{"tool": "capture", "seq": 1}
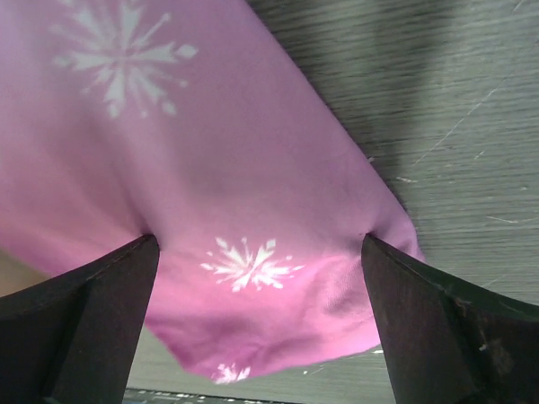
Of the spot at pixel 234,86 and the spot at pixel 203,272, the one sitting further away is the spot at pixel 203,272.
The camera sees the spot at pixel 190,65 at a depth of 10.3 centimetres.
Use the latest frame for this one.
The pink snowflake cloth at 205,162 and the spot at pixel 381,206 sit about 7.0 centimetres from each other.
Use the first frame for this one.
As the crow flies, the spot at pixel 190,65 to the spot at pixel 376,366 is 26.7 centimetres.
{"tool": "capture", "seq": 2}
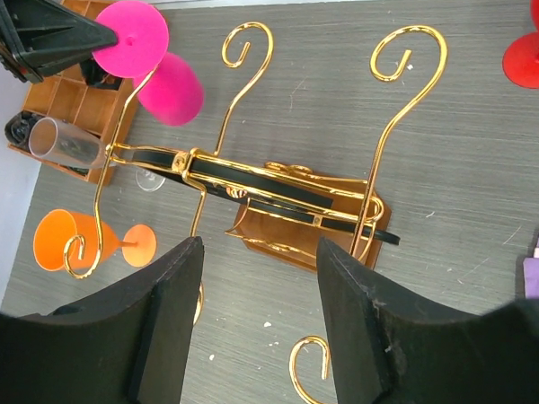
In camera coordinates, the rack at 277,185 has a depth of 24.0 centimetres.
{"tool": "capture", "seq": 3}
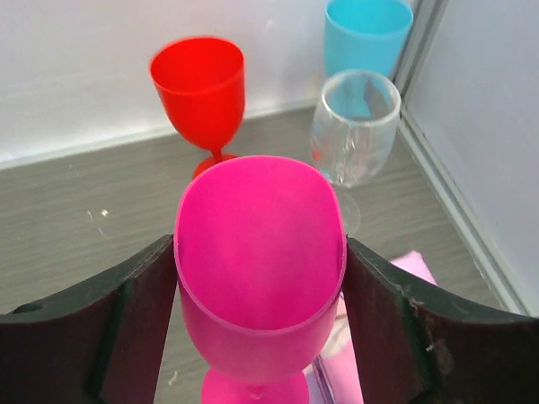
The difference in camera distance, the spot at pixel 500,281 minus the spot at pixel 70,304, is 30.4 centimetres.
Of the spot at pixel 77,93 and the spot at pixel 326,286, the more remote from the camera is the spot at pixel 77,93.
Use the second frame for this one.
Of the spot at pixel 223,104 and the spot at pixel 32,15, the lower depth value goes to the spot at pixel 32,15.
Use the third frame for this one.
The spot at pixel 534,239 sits 37.0 centimetres from the camera.
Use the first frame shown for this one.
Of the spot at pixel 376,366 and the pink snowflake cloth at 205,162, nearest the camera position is the pink snowflake cloth at 205,162.
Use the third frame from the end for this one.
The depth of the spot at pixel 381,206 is 14.0 centimetres.
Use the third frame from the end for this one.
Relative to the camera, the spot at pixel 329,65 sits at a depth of 10.9 centimetres.
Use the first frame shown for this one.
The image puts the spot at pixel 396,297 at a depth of 11.3 centimetres.
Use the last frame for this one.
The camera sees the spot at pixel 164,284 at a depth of 11.1 centimetres.
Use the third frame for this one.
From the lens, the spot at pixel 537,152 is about 34.8 centimetres away.
